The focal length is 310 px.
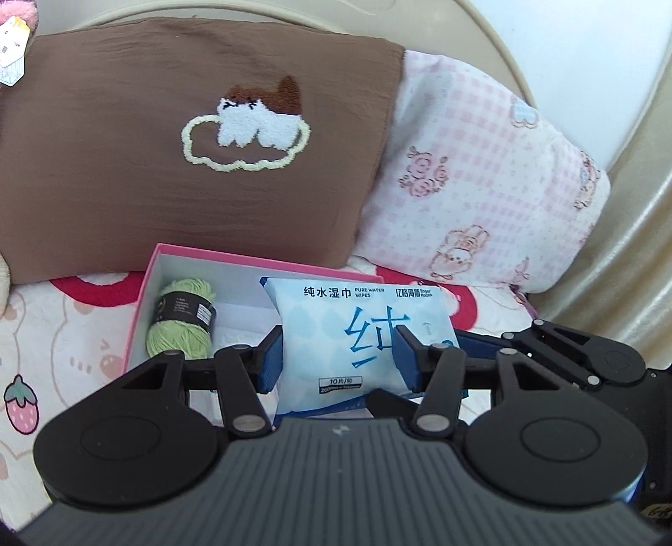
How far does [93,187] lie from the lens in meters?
0.29

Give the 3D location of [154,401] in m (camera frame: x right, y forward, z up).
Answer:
(-0.045, 0.061, -0.035)

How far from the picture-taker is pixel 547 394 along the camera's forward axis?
6.1cm

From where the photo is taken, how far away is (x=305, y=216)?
1.345 ft

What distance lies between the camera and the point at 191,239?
1.213 ft

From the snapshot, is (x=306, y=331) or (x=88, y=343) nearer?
(x=306, y=331)

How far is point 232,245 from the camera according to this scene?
39.6 centimetres

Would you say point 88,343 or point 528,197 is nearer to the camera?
point 88,343

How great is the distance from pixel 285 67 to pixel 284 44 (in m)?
0.04

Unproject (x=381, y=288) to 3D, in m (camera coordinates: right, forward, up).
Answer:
(0.024, 0.175, -0.016)

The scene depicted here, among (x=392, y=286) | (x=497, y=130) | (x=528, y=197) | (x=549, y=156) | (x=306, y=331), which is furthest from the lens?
(x=528, y=197)

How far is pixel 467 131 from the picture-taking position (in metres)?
0.40

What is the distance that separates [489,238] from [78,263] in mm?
687

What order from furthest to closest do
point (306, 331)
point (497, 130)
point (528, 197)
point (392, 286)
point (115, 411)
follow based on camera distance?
point (528, 197) > point (497, 130) > point (392, 286) > point (306, 331) > point (115, 411)

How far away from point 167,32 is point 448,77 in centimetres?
38.6

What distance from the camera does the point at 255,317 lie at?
0.42m

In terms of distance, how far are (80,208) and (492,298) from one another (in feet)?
2.47

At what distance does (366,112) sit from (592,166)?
545 millimetres

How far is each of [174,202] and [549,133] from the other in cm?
60.2

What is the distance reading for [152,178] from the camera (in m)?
0.32

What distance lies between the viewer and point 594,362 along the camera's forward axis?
121 mm

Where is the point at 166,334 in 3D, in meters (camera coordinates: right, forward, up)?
(-0.181, 0.289, -0.080)

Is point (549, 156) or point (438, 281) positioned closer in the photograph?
point (549, 156)
